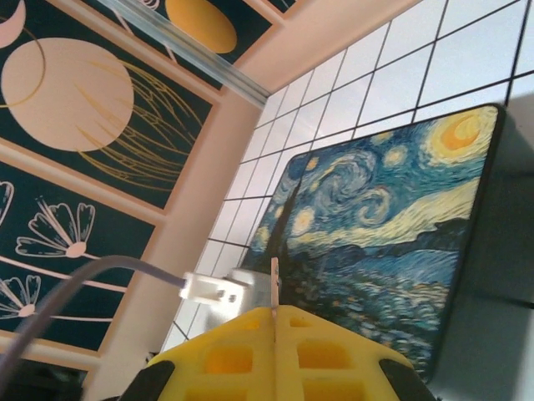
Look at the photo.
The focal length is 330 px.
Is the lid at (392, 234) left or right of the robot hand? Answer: right
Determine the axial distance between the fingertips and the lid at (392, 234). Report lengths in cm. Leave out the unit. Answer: 12.3
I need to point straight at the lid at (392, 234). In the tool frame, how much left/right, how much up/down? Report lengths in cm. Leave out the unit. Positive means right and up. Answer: [8.3, -4.5]
